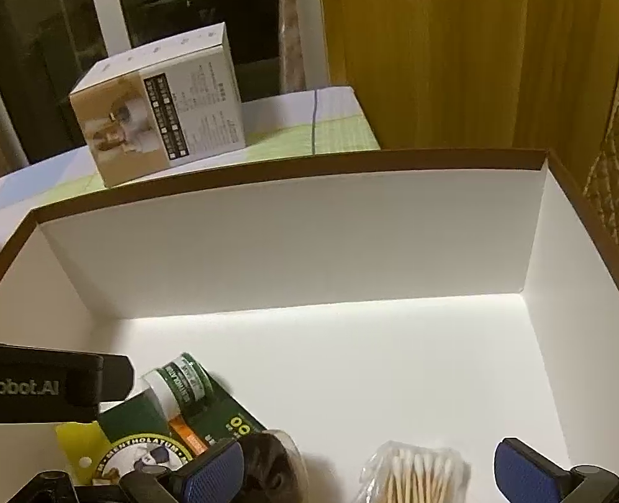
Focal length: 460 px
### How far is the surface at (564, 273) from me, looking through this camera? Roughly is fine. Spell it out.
Twenty-three centimetres.

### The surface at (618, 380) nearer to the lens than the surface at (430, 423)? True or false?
True.

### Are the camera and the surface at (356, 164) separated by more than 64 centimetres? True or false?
False.

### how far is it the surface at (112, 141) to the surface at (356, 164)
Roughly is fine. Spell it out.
Thirty-seven centimetres.

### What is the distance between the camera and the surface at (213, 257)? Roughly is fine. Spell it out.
Thirty-one centimetres.

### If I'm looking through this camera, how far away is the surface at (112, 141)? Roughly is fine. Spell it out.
Fifty-one centimetres.

